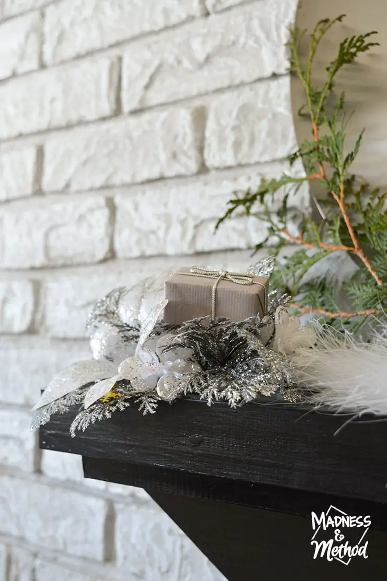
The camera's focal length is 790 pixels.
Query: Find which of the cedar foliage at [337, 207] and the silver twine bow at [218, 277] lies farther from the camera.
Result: the cedar foliage
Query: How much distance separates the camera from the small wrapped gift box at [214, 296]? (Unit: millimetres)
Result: approx. 645 millimetres
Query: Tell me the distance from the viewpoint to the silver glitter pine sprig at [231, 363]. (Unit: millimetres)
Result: approx. 636 millimetres
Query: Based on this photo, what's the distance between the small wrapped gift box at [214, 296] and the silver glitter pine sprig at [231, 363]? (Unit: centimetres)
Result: approx. 6 centimetres
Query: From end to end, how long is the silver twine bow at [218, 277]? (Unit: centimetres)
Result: approx. 8 centimetres
